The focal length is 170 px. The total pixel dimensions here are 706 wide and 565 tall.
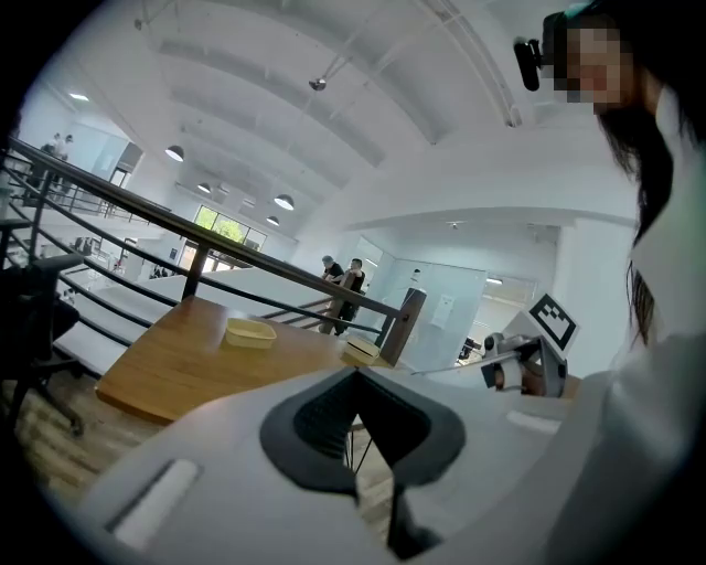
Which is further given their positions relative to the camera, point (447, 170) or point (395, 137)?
point (395, 137)

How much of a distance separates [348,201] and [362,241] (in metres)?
1.006

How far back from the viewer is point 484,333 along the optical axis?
3886 mm

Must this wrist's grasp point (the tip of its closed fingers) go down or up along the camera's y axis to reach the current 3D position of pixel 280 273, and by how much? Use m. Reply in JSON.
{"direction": "up", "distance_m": 0.115}

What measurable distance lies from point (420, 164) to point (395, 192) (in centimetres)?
55.4

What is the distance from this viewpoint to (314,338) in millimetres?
795

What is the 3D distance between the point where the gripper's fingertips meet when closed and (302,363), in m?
0.506

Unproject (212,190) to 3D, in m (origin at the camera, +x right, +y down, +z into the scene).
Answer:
(-4.875, -3.225, 4.207)

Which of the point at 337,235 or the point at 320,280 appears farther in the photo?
the point at 337,235

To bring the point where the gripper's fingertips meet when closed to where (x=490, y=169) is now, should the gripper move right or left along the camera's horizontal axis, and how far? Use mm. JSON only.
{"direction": "right", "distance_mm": 1331}

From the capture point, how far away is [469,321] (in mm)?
2619

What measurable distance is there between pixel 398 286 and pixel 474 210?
2.835 meters

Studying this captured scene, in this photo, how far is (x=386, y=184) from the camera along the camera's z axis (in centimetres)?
249.5

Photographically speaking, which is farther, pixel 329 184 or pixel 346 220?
pixel 329 184

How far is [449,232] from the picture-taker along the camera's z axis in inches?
120.63

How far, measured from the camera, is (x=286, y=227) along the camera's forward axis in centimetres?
593.0

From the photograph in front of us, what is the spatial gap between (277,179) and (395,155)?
3497mm

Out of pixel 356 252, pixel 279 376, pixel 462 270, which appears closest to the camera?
pixel 279 376

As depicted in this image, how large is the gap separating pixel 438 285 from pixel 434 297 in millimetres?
271

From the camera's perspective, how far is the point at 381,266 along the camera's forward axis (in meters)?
4.258

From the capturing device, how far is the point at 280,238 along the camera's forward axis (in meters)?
6.033

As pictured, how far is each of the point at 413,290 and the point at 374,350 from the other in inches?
38.86

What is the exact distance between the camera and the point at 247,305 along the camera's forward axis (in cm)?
196.8

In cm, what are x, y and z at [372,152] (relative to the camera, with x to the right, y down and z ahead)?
(34.1, -260.7, 278.4)

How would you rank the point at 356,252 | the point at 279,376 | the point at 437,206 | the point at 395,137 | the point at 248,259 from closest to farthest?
the point at 279,376 < the point at 248,259 < the point at 437,206 < the point at 395,137 < the point at 356,252

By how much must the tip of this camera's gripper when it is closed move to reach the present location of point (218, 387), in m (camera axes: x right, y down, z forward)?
(-0.291, 0.162, 0.146)

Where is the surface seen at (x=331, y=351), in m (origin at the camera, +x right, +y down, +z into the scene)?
(-0.108, 0.308, 0.731)
